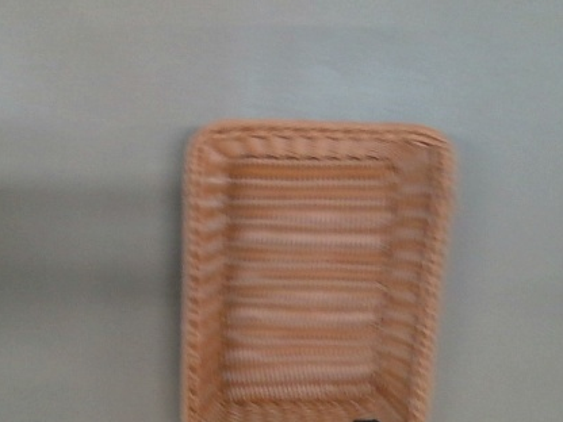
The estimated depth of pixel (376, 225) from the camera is 55 cm.
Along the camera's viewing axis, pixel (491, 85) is 55 cm out.
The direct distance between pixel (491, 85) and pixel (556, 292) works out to 23 cm.
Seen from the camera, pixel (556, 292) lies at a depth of 59 cm.
